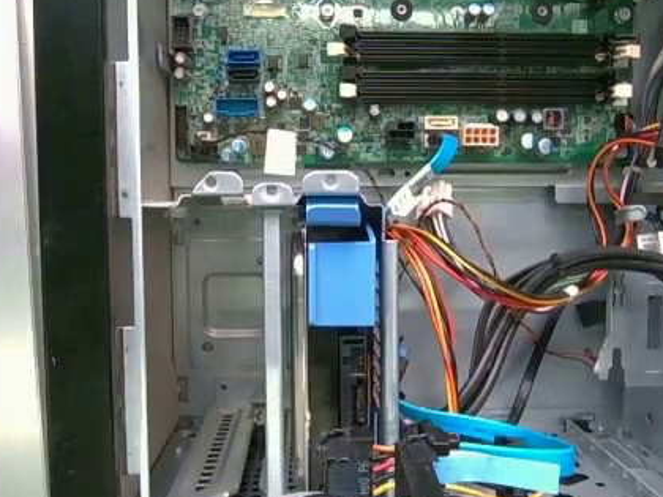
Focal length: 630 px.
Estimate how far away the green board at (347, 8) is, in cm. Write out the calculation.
Physical span ~ 24.2 cm
Edges: (172, 8), (630, 8)
Span in pixels = 630 - 172 = 458 px
Depth = focal length * physical span / span in pixels = 630 * 24.2 / 458 = 33.3 cm
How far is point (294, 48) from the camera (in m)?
0.33
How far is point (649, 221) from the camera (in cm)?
30.9
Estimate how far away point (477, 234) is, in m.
0.35
